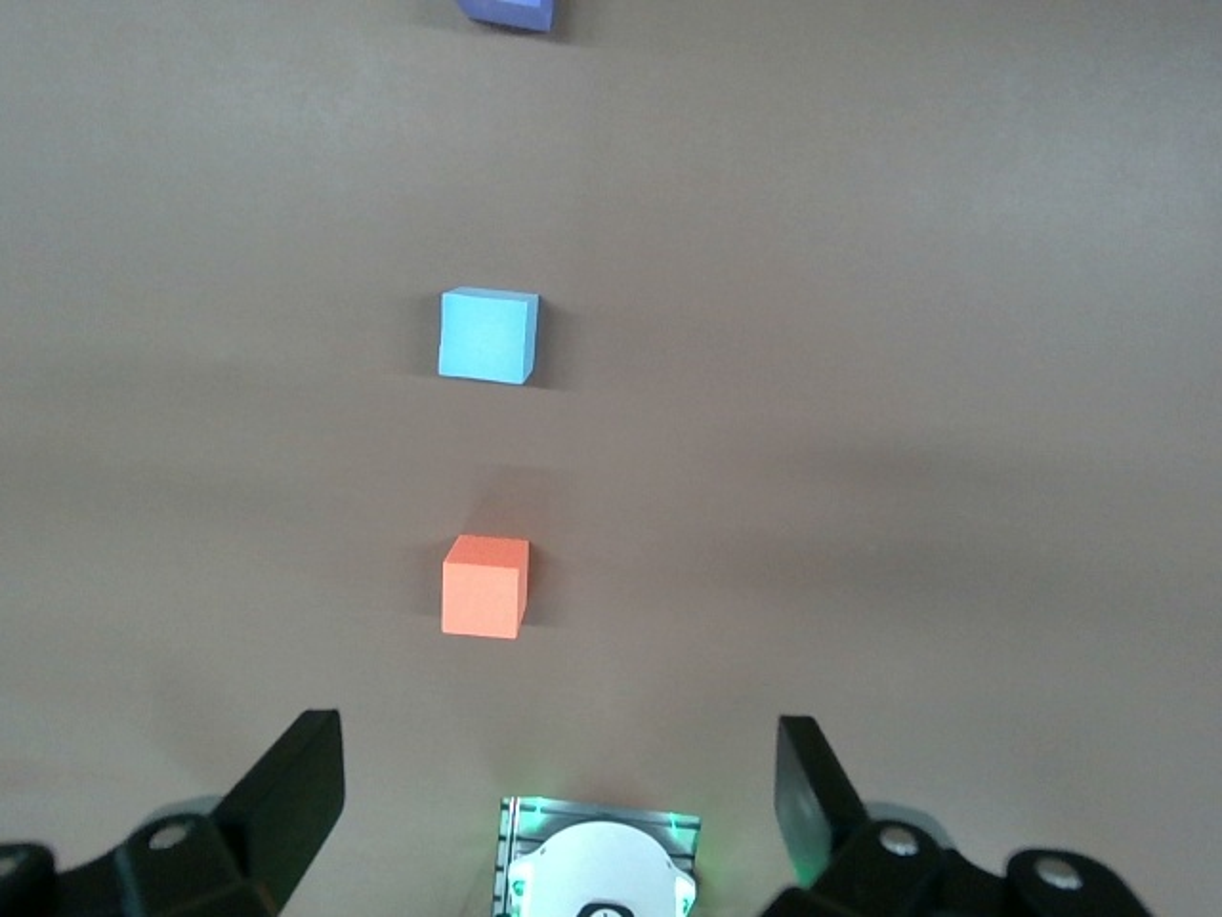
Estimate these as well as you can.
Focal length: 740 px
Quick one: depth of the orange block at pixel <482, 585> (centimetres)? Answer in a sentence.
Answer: In camera coordinates, the orange block at pixel <482, 585> has a depth of 58.3 cm.
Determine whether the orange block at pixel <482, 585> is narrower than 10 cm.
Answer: yes
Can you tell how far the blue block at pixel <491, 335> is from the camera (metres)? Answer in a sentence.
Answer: The depth of the blue block at pixel <491, 335> is 0.524 m.
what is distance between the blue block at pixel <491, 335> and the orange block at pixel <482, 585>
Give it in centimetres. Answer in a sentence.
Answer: The vector from the blue block at pixel <491, 335> to the orange block at pixel <482, 585> has a length of 19.7 cm.
